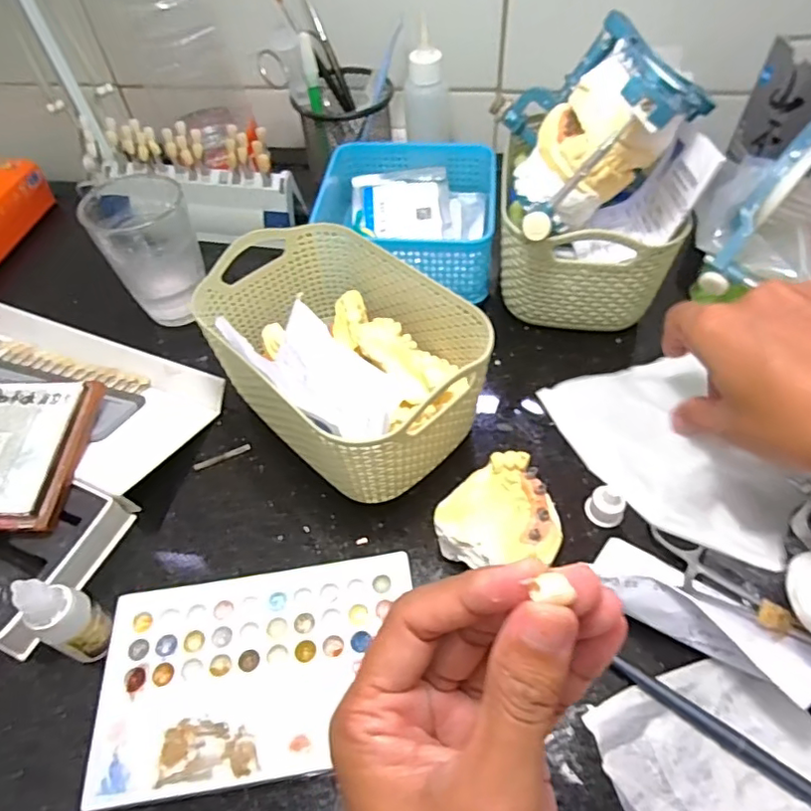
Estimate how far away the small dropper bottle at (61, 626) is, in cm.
26.4
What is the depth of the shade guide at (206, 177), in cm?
48.1
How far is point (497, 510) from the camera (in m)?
0.285
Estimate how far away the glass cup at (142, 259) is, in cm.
41.4
